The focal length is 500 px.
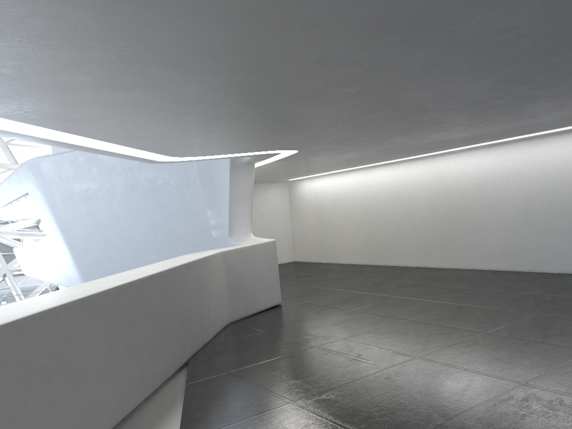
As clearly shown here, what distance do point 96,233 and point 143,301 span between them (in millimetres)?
13718

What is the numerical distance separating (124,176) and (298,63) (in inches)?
601

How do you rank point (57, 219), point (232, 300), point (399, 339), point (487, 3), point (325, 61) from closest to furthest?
point (487, 3) < point (325, 61) < point (399, 339) < point (232, 300) < point (57, 219)

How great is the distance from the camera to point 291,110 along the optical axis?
711 cm

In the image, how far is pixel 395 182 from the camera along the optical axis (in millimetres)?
18321

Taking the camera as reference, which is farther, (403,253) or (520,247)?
(403,253)

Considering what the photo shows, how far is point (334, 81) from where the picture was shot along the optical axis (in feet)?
19.1

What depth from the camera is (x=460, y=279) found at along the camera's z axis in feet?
47.2

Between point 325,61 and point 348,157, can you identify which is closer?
point 325,61

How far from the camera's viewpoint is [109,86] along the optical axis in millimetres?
4825

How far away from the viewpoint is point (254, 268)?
482 inches

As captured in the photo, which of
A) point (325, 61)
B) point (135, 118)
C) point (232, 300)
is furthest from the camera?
point (232, 300)

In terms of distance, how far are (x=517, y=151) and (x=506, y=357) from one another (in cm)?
894

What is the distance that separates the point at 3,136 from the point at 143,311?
300 centimetres

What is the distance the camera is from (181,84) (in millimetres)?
5064

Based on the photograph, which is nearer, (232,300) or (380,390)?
(380,390)

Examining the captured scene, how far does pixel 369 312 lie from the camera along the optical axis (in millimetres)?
11092

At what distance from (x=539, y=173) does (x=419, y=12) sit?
38.5 feet

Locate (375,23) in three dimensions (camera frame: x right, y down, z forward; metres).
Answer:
(0.73, -1.57, 4.08)

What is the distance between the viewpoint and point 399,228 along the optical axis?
1831 cm

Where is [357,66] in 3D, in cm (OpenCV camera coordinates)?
(76, -158, 530)

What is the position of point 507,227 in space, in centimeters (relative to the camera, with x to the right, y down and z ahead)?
(666, 38, 1490)

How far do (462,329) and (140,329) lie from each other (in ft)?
18.4
